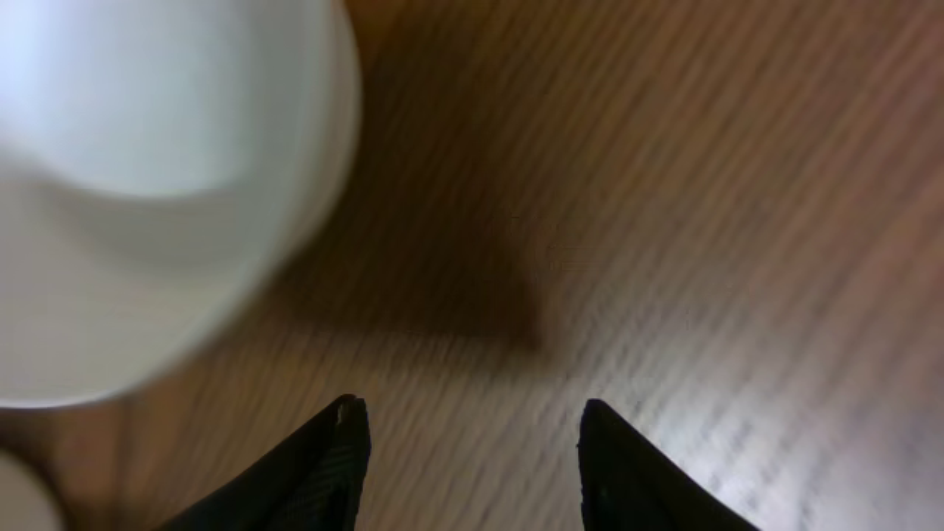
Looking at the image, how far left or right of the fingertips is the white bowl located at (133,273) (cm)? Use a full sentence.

The sideways correction needed to align the end effector with the white bowl located at (133,273) is 8.9 centimeters to the left.

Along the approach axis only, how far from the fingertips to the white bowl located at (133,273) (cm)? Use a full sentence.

Depth-wise, along the approach, the white bowl located at (133,273) lies in front of the fingers by 4.1 centimeters.

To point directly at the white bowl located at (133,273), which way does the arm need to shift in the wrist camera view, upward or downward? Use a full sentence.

In my own camera frame, to point at the white bowl located at (133,273) I have to go up.

